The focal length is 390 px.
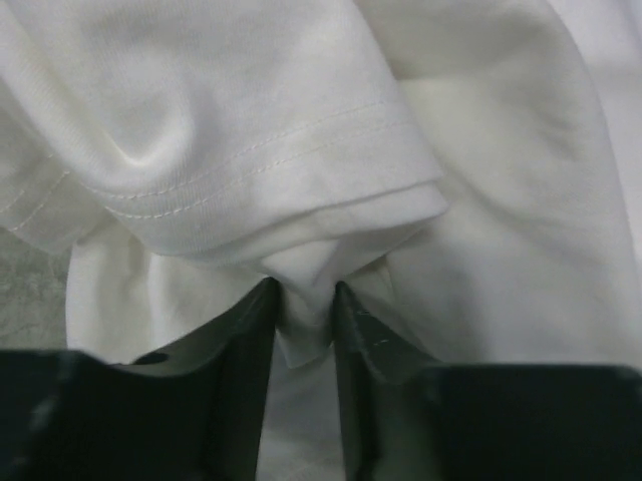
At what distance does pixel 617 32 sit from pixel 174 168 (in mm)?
187

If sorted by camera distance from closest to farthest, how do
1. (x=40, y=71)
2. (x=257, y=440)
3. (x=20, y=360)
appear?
(x=20, y=360) → (x=40, y=71) → (x=257, y=440)

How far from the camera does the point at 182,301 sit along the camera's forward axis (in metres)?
0.144

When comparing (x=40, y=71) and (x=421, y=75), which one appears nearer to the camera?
(x=40, y=71)

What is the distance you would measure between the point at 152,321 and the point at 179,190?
2.82 inches

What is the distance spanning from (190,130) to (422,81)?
3.36 inches

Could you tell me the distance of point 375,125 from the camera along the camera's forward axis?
0.102 m

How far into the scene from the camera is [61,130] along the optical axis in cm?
8.7

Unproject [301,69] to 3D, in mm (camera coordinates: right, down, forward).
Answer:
(-5, -43, 97)

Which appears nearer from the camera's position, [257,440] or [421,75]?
[257,440]

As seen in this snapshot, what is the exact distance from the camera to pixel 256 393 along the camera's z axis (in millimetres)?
104

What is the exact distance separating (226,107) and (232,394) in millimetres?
65

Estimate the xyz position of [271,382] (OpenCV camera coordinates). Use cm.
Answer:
(-1.9, 5.4, 15.2)

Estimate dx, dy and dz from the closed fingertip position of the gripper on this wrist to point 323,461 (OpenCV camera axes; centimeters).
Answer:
(0.7, 6.8, 0.3)

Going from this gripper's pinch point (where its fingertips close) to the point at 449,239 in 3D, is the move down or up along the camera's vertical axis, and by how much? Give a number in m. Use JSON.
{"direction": "up", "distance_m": 0.019}

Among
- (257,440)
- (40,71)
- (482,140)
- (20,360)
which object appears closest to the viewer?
(20,360)

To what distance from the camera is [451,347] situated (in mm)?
139

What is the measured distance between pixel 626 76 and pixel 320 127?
0.149m

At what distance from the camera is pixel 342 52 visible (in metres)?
0.098

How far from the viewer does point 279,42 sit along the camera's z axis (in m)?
0.094

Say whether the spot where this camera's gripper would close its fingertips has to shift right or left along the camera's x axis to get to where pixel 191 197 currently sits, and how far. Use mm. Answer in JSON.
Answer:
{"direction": "left", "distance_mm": 25}

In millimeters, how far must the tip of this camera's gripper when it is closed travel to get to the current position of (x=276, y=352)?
26

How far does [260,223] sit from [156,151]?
3.0 cm

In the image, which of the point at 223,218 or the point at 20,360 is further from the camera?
the point at 223,218

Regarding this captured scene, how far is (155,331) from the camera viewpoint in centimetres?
14.3

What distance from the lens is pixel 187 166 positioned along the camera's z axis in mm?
91

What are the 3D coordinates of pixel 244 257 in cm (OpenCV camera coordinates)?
(-2.1, 0.4, 11.0)
